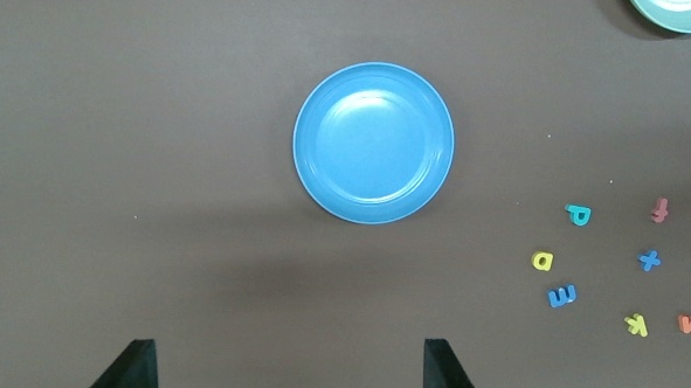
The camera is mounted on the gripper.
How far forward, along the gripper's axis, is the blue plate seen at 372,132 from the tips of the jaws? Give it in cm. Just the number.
41.0
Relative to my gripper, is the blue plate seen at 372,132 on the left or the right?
right
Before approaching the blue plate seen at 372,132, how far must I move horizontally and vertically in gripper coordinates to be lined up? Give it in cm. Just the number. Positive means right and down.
(7.4, -8.3)
